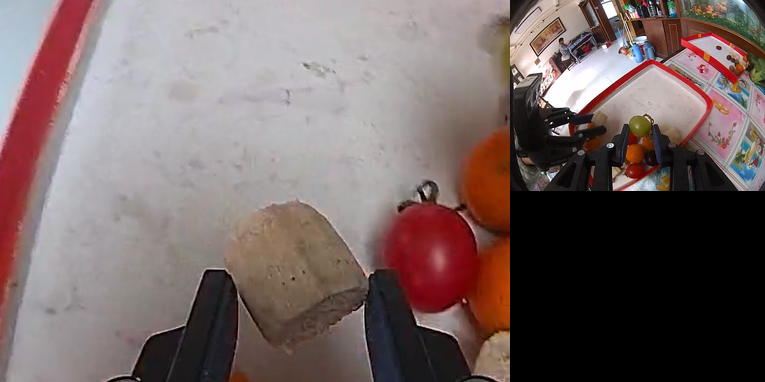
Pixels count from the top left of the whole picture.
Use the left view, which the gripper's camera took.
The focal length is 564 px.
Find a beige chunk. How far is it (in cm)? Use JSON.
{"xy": [294, 286], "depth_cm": 10.6}
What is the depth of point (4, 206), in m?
0.144
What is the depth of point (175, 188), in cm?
18.0
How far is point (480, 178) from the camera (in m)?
0.175
